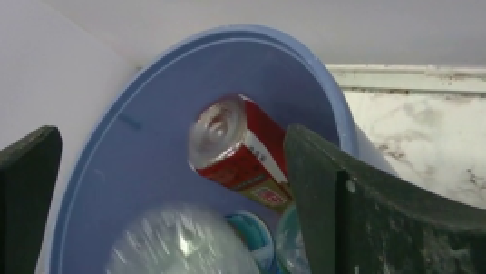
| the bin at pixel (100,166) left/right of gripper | left |
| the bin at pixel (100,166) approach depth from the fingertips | 0.10m |
